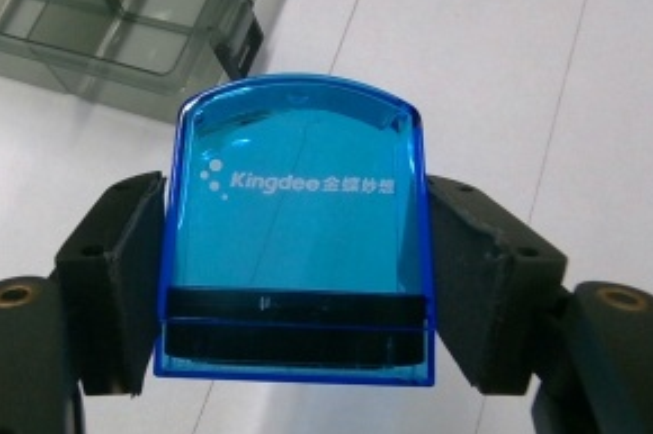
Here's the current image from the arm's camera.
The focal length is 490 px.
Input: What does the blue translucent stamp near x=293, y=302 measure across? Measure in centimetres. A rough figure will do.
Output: 5
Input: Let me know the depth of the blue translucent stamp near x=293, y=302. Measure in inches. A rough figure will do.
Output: 4
